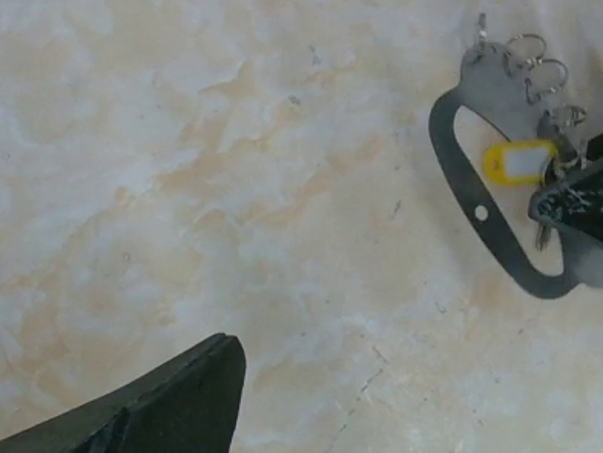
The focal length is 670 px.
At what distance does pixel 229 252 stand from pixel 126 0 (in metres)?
0.116

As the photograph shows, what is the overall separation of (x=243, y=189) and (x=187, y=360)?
0.178 metres

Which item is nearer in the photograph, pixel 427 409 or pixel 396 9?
pixel 427 409

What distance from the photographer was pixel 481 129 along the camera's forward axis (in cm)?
34.1

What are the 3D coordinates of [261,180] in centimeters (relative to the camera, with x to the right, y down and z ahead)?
(-1.6, -2.0, 30.3)

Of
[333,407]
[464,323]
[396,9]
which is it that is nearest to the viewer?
[333,407]

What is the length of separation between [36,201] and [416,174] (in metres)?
0.164

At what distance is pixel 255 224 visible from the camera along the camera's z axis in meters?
0.298

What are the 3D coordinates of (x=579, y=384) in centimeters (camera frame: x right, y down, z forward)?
(14.5, 8.3, 32.5)

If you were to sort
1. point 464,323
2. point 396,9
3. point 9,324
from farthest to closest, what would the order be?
point 396,9, point 464,323, point 9,324

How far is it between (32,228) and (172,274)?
53 millimetres

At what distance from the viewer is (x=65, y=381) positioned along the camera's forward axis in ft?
0.872

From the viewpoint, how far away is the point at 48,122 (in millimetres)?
286

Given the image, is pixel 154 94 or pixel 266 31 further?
pixel 266 31

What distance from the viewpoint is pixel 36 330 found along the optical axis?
0.267m

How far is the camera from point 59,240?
277 millimetres

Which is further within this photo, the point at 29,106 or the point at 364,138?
the point at 364,138

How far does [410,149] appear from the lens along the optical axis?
32.7cm

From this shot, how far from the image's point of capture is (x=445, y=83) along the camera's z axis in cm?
34.2

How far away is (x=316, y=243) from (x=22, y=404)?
0.424 feet

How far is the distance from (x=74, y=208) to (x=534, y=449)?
23.5 cm

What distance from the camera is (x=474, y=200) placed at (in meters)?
0.331

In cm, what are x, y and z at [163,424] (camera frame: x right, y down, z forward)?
(-2.2, 3.2, 11.1)
